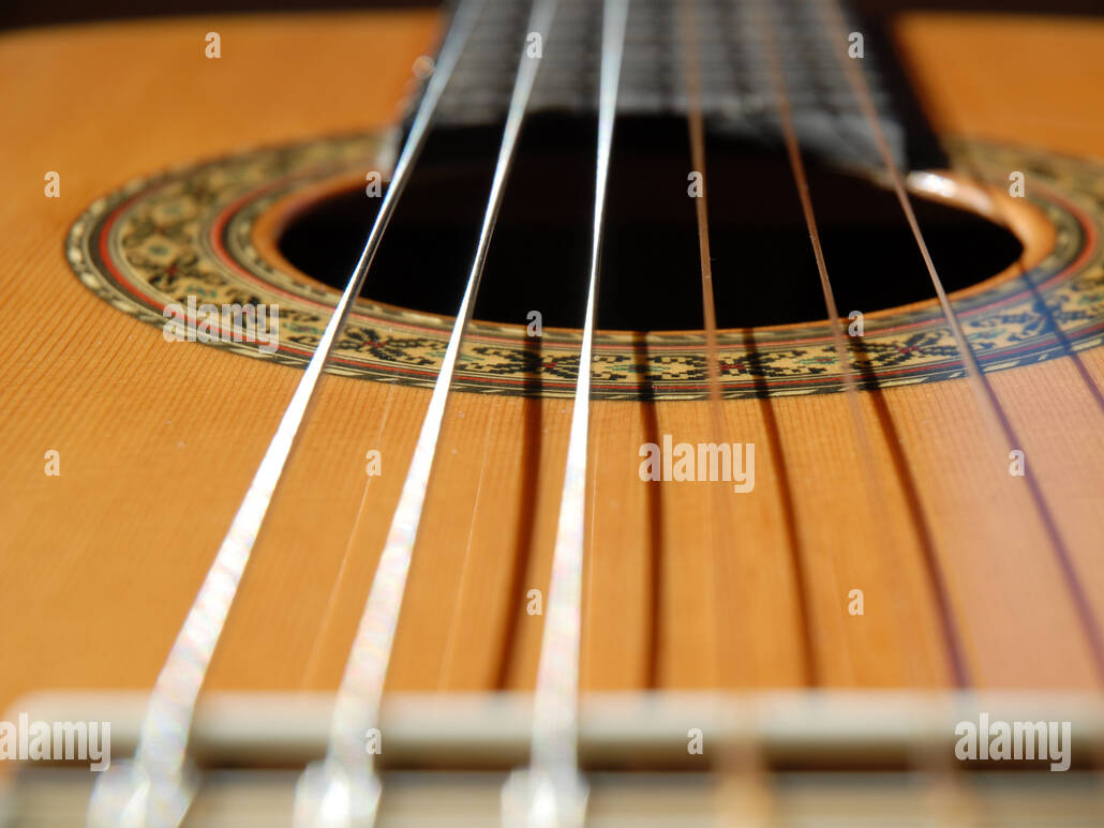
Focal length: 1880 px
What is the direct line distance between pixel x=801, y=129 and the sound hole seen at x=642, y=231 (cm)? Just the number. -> 2.3
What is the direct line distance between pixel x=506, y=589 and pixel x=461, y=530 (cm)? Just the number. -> 0.8
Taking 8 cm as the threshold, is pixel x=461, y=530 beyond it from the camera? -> Yes.
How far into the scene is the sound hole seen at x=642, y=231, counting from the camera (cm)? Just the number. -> 22.6
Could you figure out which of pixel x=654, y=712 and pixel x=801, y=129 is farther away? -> pixel x=801, y=129
